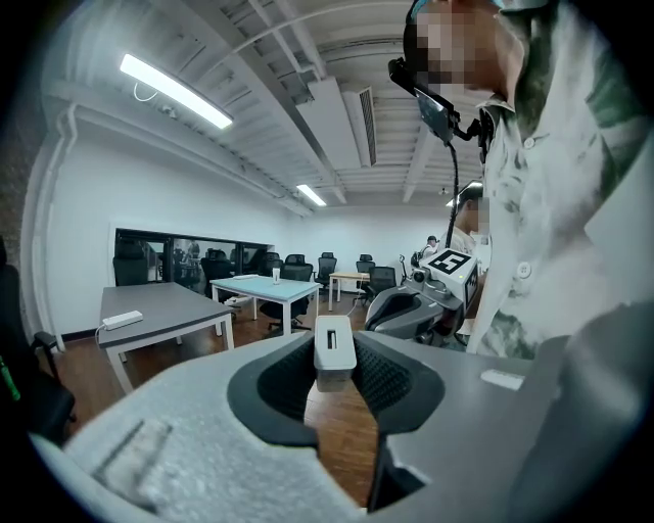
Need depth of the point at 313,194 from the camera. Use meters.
2.76
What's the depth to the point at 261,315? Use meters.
2.37
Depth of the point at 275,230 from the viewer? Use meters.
3.86
